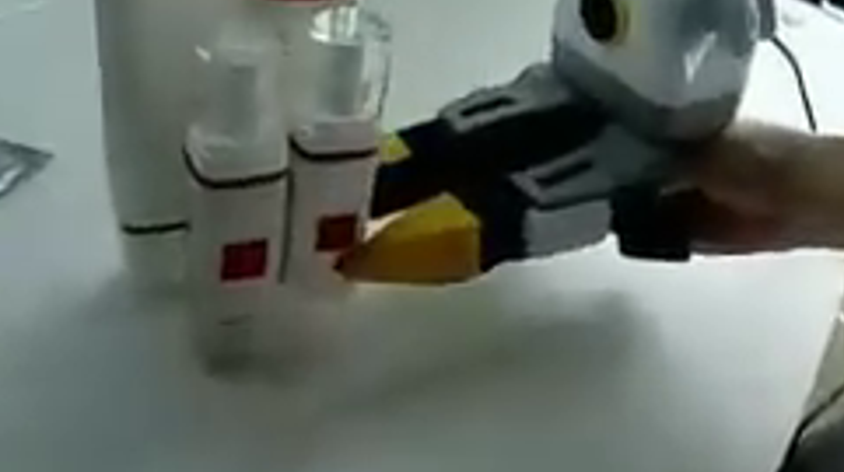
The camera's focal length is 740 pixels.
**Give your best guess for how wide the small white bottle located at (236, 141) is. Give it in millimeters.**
29

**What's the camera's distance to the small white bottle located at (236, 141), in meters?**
0.207

